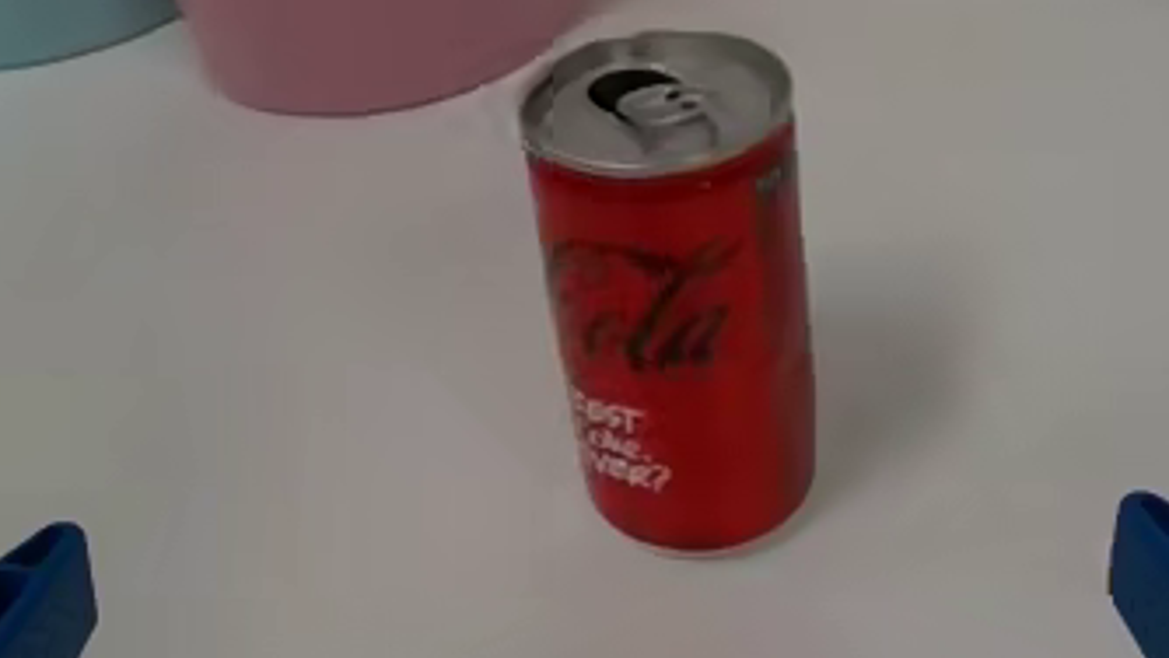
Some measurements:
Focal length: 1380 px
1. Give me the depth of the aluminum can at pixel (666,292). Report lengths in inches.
10.1 in
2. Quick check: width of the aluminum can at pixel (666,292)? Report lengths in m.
0.050 m
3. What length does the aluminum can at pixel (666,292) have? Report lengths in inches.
4.3 in
